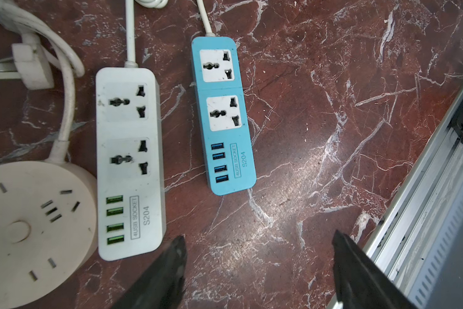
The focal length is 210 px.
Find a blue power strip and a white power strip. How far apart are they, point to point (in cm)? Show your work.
Blue power strip: at (216, 72), depth ≈ 22.9 cm
White power strip: at (131, 204), depth ≈ 18.6 cm
Difference in the image plane ≈ 13.7 cm
Depth difference = 22.9 - 18.6 = 4.3 cm
Straight-line distance = √(difference in the image plane² + depth difference²) = √(13.7² + 4.3²) = 14.4 cm
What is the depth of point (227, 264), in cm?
23.3
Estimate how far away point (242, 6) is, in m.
0.284
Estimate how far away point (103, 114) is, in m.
0.188
